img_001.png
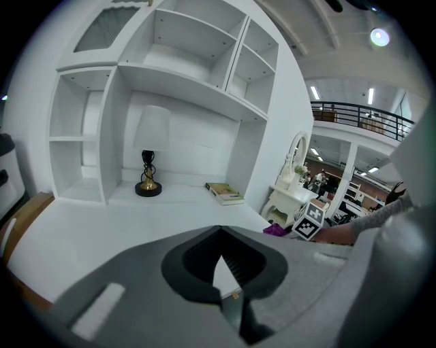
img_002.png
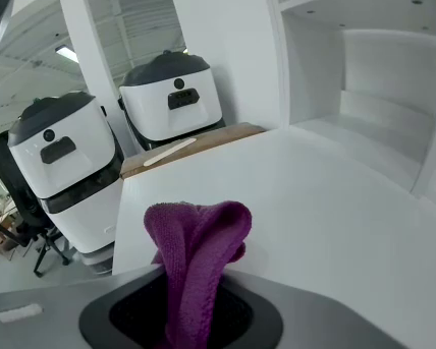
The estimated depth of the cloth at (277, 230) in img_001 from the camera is 0.33 m.
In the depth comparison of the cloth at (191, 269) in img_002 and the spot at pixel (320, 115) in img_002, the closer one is the cloth at (191, 269) in img_002.
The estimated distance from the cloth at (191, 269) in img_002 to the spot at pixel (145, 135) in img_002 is 0.81 m.
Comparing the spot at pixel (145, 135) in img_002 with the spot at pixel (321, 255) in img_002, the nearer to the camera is the spot at pixel (321, 255) in img_002.
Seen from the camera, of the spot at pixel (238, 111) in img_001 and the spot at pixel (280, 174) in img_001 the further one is the spot at pixel (280, 174) in img_001.
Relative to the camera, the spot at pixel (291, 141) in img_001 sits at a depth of 1.14 m.
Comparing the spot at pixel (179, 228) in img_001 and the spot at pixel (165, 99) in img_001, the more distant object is the spot at pixel (165, 99) in img_001.
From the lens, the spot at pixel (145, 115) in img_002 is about 0.70 m away.
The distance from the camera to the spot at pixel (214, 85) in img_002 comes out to 0.83 m.
